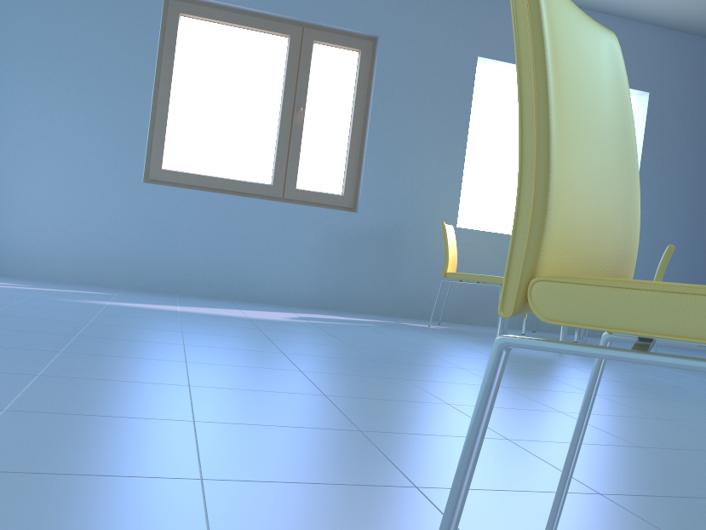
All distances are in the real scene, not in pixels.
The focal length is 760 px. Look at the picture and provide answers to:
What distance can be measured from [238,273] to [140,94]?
4.38 ft

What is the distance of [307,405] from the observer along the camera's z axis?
1851mm

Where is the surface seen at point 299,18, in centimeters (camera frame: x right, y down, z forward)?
(-37, -170, 526)

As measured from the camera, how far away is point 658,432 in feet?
6.65

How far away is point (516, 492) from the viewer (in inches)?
50.9

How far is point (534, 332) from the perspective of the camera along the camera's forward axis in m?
5.60

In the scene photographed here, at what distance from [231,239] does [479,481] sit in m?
4.05

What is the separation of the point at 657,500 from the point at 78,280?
4340 mm

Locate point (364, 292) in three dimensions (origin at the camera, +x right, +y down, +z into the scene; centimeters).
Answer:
(8, 20, 543)

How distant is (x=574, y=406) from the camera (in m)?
2.32

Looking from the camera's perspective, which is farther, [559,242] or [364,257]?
[364,257]

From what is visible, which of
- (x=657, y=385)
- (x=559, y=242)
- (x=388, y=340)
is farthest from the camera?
(x=388, y=340)

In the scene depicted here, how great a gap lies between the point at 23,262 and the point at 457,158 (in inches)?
120

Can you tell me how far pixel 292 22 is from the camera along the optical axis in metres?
5.33

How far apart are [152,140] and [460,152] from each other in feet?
7.13

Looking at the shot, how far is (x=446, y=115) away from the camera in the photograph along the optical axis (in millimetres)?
5535

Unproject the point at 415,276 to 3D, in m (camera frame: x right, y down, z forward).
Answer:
(0.46, 0.08, 5.52)

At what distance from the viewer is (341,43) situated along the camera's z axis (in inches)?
212

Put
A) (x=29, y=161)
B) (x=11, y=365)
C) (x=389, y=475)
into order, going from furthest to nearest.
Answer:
(x=29, y=161) > (x=11, y=365) > (x=389, y=475)

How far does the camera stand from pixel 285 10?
5239 mm

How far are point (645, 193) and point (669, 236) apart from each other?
0.41 meters

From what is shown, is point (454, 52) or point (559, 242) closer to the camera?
point (559, 242)

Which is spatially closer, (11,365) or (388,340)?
(11,365)
